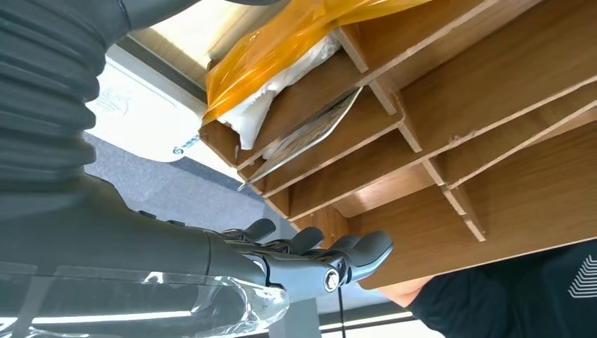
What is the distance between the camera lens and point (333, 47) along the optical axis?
15.4cm

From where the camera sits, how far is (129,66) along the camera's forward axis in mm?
195

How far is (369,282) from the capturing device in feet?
0.729

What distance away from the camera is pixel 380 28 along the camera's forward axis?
145mm

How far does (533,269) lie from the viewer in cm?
51.5

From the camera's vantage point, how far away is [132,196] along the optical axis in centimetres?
204.6

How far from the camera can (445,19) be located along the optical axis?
12.0cm

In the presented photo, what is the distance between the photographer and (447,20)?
4.69 inches

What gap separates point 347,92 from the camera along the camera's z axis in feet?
0.482
